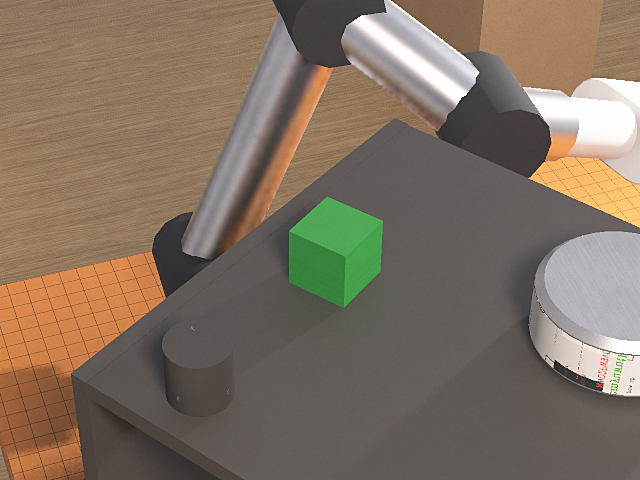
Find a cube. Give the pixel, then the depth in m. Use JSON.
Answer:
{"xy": [335, 251], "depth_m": 0.705}

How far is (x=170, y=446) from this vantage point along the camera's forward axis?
664 millimetres

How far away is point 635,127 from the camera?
1109mm

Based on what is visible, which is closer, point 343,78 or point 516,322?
point 516,322

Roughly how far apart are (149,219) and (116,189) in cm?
11.4

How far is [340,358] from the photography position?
0.697 meters

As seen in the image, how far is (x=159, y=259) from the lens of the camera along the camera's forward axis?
1167 millimetres

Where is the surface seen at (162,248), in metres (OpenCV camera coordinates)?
(-0.124, 0.007, 1.165)

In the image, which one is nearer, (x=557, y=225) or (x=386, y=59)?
(x=557, y=225)

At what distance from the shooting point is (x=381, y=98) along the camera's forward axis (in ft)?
10.089

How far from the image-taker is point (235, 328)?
28.01 inches

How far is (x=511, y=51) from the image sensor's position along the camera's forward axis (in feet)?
8.958

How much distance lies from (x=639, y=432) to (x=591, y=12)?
7.120ft

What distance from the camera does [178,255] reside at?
3.755 ft

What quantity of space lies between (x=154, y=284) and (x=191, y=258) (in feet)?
0.680

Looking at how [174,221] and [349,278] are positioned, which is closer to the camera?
[349,278]

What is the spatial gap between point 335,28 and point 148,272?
0.412m

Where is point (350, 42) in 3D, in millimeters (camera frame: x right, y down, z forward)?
(21, -136, 1019)
